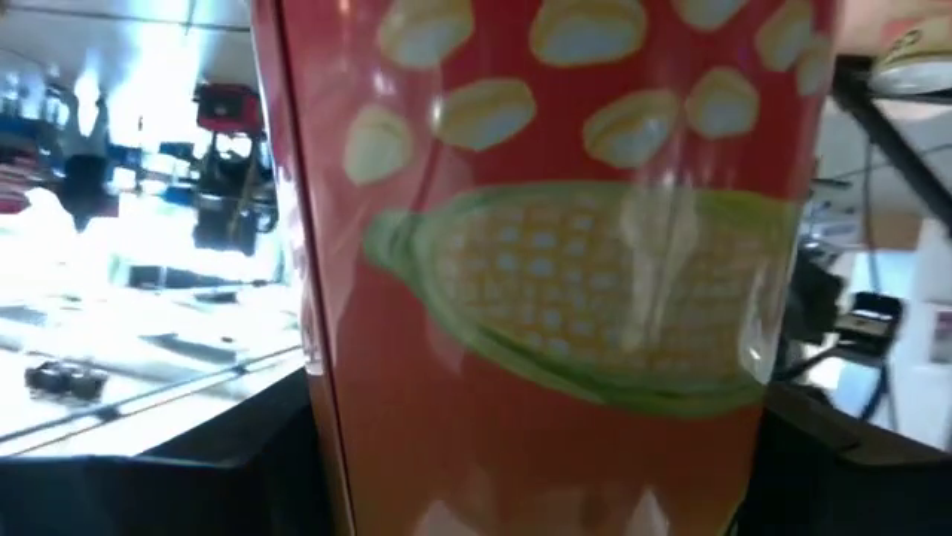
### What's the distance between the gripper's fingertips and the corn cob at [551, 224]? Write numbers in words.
six centimetres

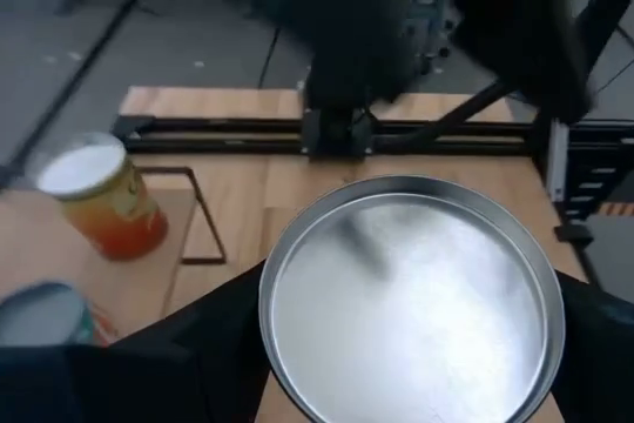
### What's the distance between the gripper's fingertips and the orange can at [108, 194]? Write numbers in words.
twenty-nine centimetres

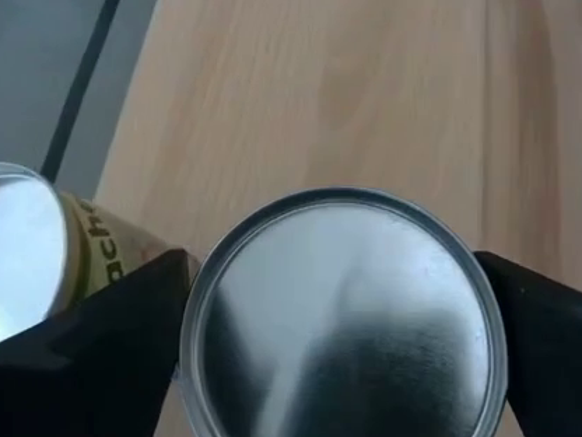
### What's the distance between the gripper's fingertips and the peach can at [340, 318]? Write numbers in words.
two centimetres

